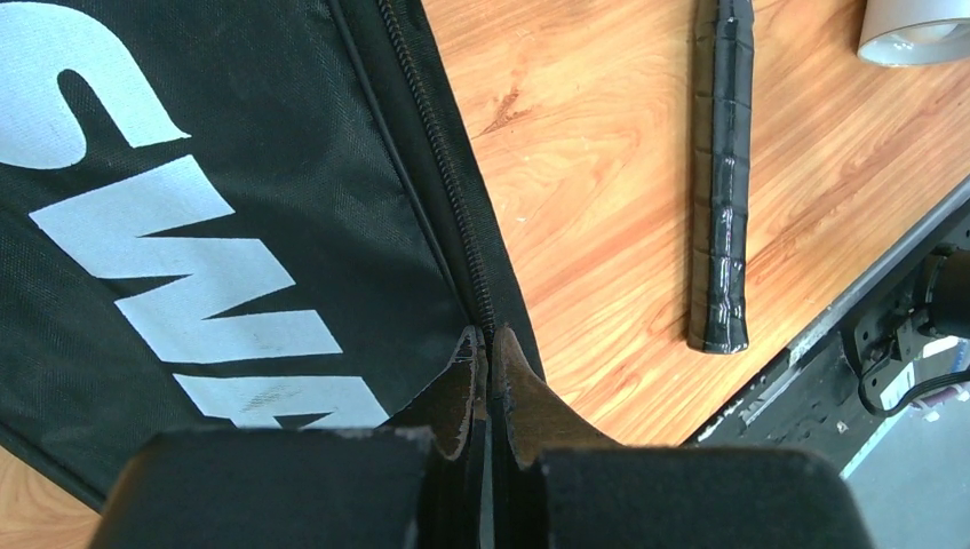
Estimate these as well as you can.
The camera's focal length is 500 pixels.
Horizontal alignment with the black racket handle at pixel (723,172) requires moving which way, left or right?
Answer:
right
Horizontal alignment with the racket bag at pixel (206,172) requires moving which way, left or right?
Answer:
left
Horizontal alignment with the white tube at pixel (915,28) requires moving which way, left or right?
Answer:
right
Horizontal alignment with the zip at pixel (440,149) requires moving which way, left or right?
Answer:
left
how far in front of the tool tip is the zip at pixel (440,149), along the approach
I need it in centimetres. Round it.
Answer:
7 cm more.
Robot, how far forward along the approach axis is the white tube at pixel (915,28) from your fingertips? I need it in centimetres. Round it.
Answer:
19 cm more.
